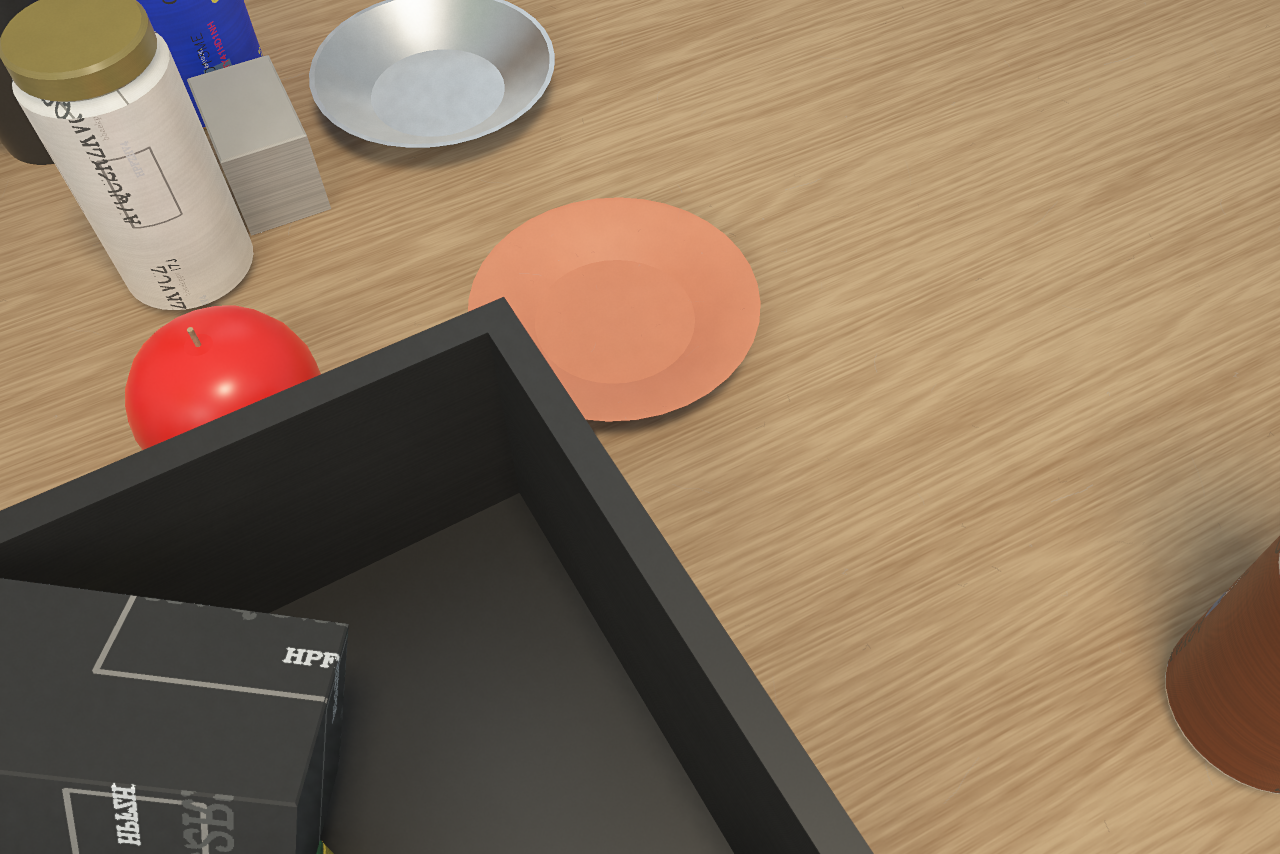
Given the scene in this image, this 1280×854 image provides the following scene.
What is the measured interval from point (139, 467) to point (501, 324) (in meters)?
0.136

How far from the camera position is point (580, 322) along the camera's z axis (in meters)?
0.568

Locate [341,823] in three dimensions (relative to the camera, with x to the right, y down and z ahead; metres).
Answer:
(-0.116, 0.153, 0.429)

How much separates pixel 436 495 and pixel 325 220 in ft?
0.715

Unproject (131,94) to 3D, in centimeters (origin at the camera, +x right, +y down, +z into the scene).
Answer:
(-21.8, -14.3, 47.6)

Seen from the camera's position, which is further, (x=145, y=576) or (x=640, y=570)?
(x=145, y=576)

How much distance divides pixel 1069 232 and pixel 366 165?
15.62 inches

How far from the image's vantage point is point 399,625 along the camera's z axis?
476 millimetres

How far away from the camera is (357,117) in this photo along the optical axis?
0.648m

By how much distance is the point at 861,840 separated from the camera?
0.311m

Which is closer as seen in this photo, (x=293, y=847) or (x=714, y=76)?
(x=293, y=847)

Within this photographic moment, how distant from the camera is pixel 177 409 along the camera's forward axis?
460 mm

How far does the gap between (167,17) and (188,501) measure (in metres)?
0.326

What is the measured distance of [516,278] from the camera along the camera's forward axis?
1.888ft

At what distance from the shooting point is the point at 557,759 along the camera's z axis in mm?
442

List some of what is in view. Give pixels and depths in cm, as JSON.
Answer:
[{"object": "jar", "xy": [129, 147], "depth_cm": 48.9}]

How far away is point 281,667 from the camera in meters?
0.349
